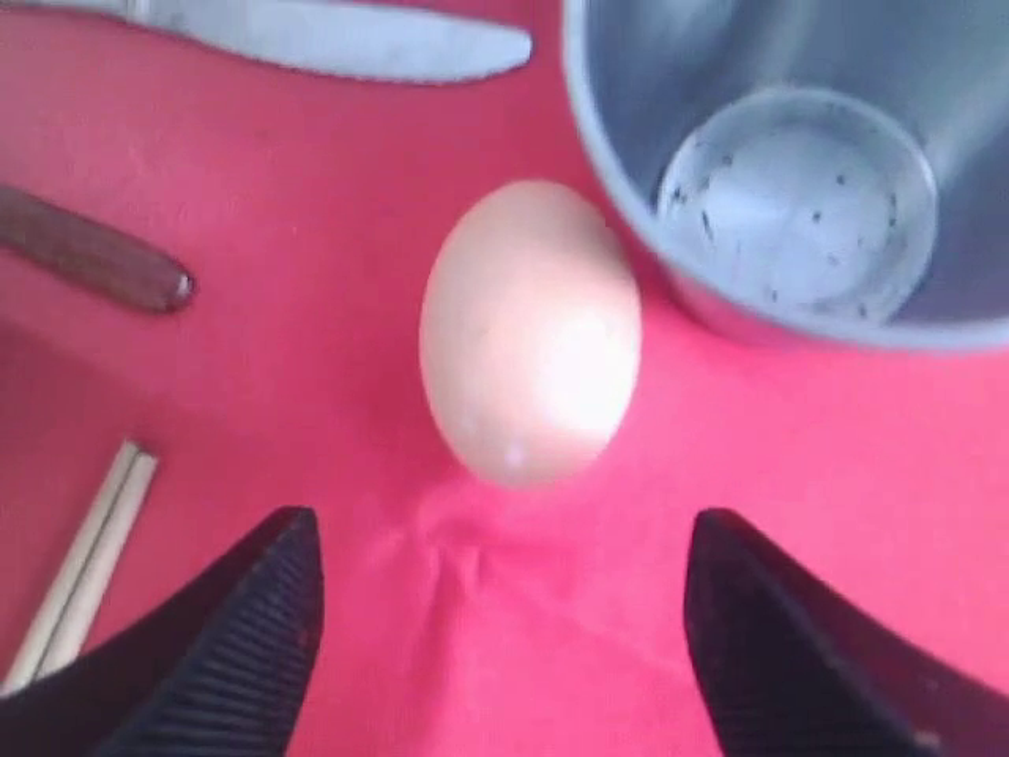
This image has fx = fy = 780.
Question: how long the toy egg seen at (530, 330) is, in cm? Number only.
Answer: 5.7

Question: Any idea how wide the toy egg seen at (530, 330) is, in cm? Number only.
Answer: 4.1

